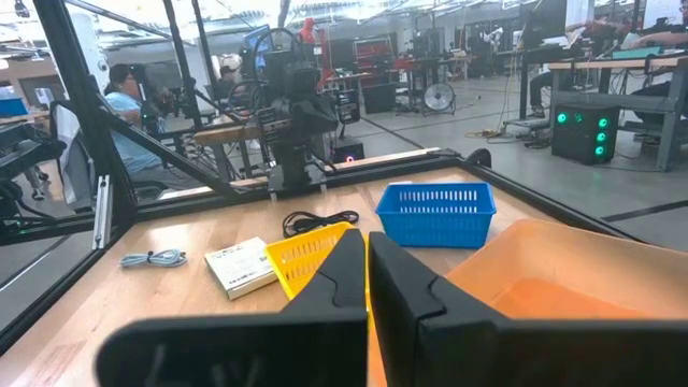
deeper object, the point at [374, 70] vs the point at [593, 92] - the point at [374, 70]
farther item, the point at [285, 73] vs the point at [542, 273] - the point at [285, 73]
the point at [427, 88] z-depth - 4.72 m
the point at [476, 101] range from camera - 4.83 m
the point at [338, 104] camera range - 0.60 m
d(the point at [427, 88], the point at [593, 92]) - 2.00 m
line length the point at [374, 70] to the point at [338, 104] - 4.24 m
